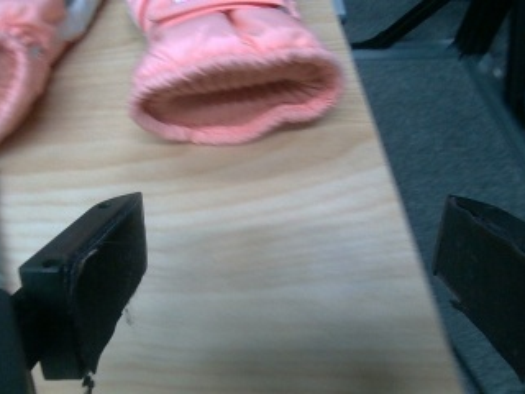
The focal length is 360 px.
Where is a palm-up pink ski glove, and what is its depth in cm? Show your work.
Location: (238, 73)
Endpoints: (135, 72), (340, 72)
Apparent size = 340 - 135 = 205 px
True size ≈ 9.1 cm
Distance from the camera = focal length × true size / apparent size = 360 × 9.1 / 205 = 16.0 cm
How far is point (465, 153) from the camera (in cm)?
94.2
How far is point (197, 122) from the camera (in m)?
0.177
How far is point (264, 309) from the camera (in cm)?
13.7
